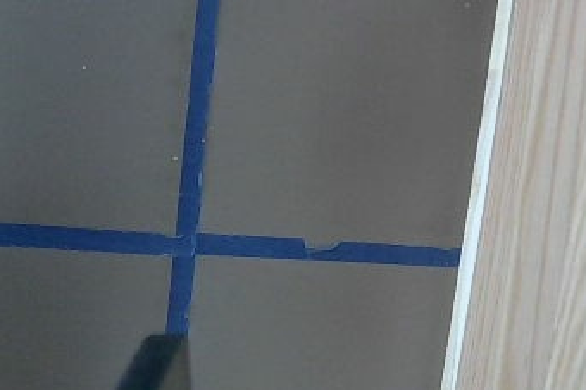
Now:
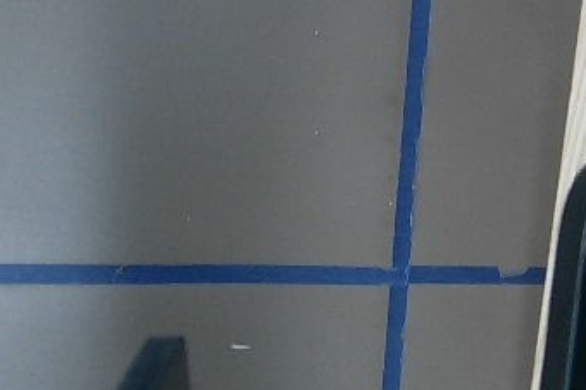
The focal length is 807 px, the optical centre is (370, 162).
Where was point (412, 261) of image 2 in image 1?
[201, 228]
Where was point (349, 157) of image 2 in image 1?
[124, 101]
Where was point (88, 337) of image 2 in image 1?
out of view
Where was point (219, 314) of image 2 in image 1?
out of view
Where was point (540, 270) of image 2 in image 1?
[355, 244]
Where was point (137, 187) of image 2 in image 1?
out of view
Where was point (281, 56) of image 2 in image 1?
out of view
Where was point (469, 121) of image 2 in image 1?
[272, 68]
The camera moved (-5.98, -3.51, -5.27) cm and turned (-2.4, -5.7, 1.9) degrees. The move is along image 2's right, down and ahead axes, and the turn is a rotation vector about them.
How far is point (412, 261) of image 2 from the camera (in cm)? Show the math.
In image 1: (201, 228)
Lens distortion: small
Corrected for the turn = (201, 228) rotated by (2.4, 5.7, -1.9) degrees = (285, 197)
Disparity in x = 285 - 412 = -127 px
Pixels from centre = 285 - 370 = -85 px
Depth = (focal length × move right - pixels from centre × move ahead) / disparity = (807 × (-5.98) - (-85) × (-5.27)) / (-127) = (-4825.86 - 447.95) / (-127) = -5273.81 / (-127) = 41.5 cm
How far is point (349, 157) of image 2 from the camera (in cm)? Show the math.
In image 1: (124, 101)
Lens distortion: small
Corrected for the turn = (124, 101) rotated by (2.4, 5.7, -1.9) degrees = (206, 76)
Disparity in x = 206 - 349 = -143 px
Pixels from centre = 206 - 370 = -164 px
Depth = (focal length × move right - pixels from centre × move ahead) / disparity = (807 × (-5.98) - (-164) × (-5.27)) / (-143) = (-4825.86 - 864.28) / (-143) = -5690.14 / (-143) = 39.8 cm
